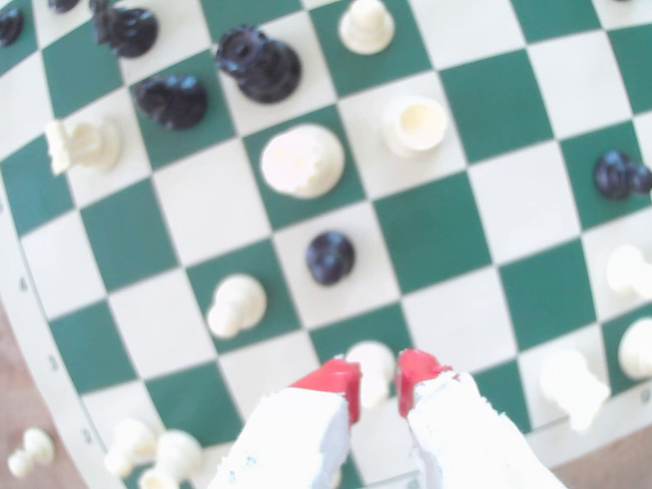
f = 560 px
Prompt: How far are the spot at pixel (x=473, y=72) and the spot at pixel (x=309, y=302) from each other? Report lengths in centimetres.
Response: 10.5 cm

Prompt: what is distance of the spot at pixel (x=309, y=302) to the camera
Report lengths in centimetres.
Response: 20.8 cm

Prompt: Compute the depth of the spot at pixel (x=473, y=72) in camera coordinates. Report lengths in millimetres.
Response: 190 mm

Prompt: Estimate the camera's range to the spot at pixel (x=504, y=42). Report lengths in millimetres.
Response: 187 mm

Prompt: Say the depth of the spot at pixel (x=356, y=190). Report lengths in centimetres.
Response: 20.1 cm

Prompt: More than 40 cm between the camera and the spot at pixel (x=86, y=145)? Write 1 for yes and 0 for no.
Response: 0

